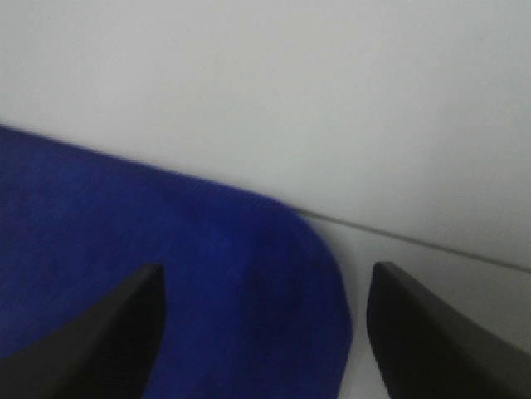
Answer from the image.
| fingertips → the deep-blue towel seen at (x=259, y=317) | 0.074 m |
